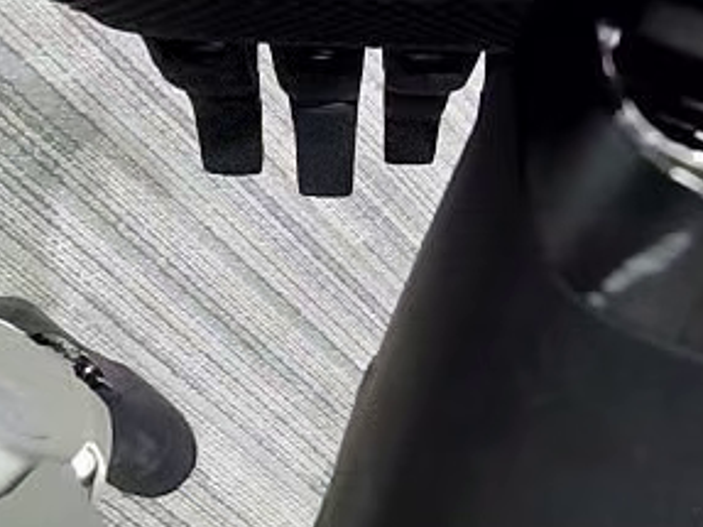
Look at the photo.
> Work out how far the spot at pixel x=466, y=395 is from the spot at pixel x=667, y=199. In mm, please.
32
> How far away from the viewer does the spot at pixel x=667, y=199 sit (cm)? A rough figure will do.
6
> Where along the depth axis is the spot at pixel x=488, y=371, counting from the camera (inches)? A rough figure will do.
3
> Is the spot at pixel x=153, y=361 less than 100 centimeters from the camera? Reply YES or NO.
YES
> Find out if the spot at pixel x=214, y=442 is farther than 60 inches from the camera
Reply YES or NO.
NO
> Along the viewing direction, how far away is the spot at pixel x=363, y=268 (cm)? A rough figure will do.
65
